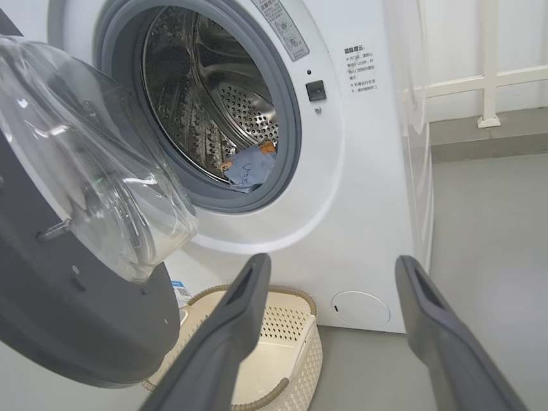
Looking at the surface at column 8, row 256 and the surface at column 261, row 11, what sits nearer the lens is the surface at column 8, row 256.
Measured point to point, the surface at column 8, row 256 and the surface at column 261, row 11 are 0.316 m apart.
Between the surface at column 45, row 266 and the surface at column 465, row 182, the more distant from the lens is the surface at column 465, row 182.
The surface at column 397, row 178 has a depth from the camera of 0.363 m.
